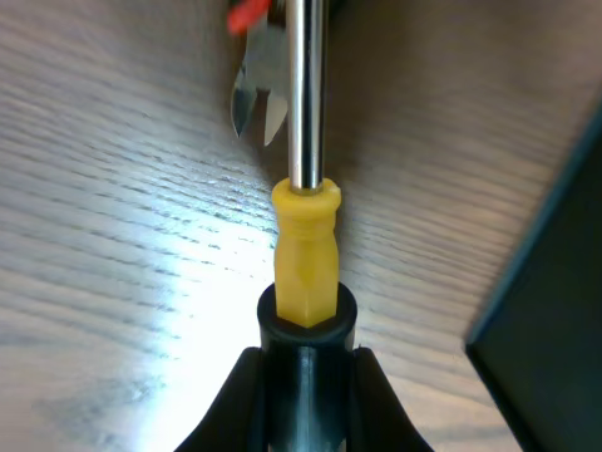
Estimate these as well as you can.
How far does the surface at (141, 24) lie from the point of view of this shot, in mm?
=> ~108 millimeters
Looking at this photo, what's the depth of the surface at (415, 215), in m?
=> ~0.133 meters
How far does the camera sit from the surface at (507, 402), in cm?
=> ~12.7 centimeters
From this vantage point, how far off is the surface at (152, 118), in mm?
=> ~116 millimeters
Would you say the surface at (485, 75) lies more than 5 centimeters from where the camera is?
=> yes
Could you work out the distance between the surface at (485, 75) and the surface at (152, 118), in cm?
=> ~9.7 centimeters
